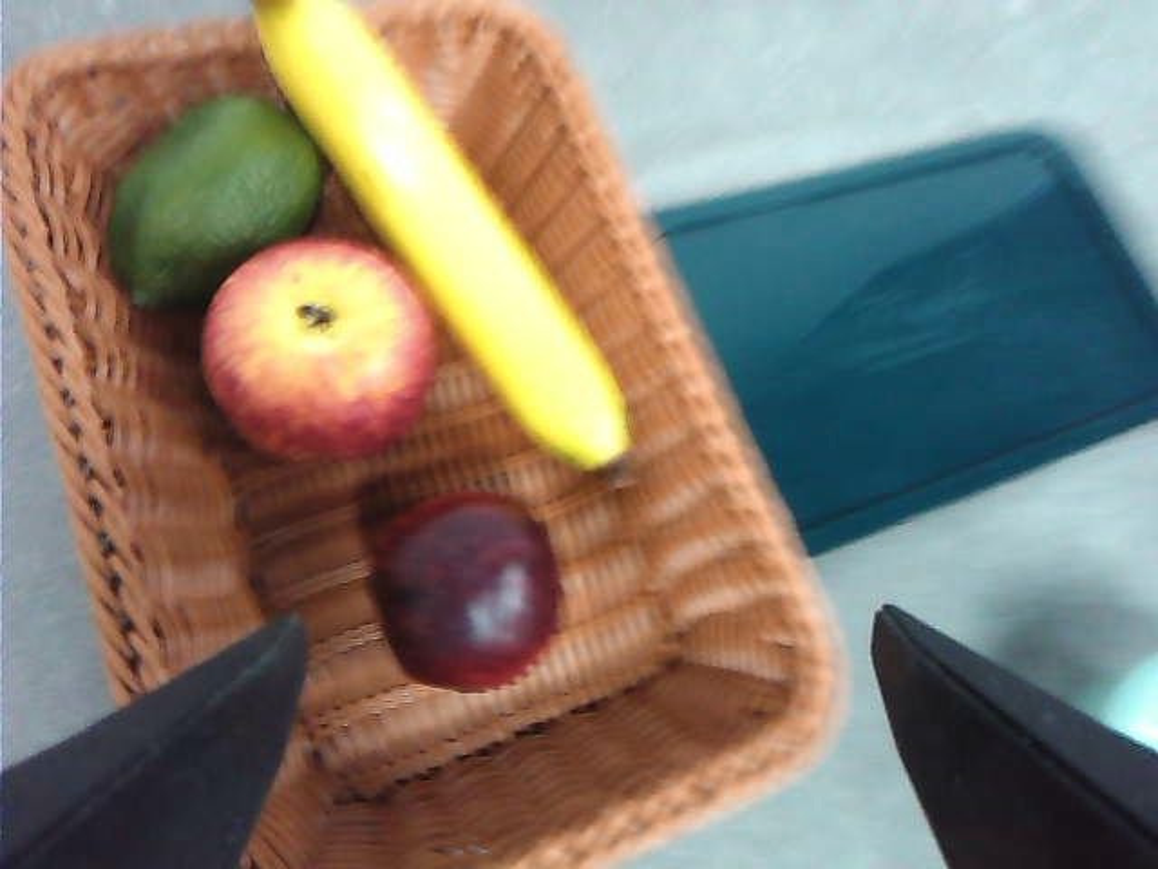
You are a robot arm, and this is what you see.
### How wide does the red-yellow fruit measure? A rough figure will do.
68 mm

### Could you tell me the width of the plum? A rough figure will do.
54 mm

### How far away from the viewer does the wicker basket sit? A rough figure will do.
234 mm

